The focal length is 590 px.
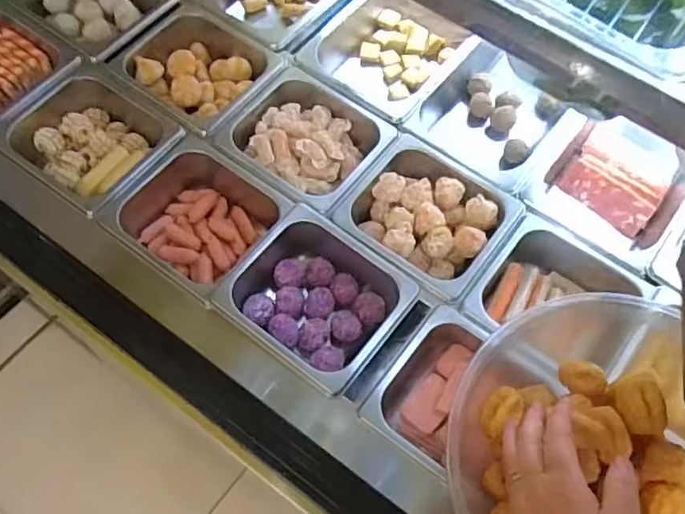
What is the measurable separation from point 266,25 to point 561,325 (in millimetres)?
614

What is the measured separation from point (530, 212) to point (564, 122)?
0.140 metres

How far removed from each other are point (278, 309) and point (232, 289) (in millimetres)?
59

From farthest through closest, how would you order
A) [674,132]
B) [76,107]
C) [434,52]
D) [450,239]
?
1. [434,52]
2. [76,107]
3. [450,239]
4. [674,132]

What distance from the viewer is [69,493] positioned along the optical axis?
1207mm

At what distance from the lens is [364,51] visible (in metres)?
0.874

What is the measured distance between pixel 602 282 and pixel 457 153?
280mm

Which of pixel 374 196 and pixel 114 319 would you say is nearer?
pixel 114 319

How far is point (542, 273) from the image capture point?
69.4cm

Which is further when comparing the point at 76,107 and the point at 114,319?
the point at 76,107

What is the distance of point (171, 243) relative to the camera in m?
0.679

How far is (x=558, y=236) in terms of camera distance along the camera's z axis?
2.179 ft

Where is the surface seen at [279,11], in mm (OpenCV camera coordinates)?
(-94, -355, 910)

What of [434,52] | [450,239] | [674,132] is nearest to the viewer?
[674,132]

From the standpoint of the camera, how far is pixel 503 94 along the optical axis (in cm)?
83.1

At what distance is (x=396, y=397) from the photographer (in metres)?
0.606

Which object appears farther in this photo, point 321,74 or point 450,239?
point 321,74

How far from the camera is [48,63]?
0.775 meters

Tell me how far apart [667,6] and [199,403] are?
0.587 m

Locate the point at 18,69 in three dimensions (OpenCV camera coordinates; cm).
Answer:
(-41.2, -23.3, 76.6)

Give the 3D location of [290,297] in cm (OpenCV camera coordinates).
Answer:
(-5.8, 4.7, 65.2)

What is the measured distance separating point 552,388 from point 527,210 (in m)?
0.221

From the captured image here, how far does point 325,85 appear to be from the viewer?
769 millimetres
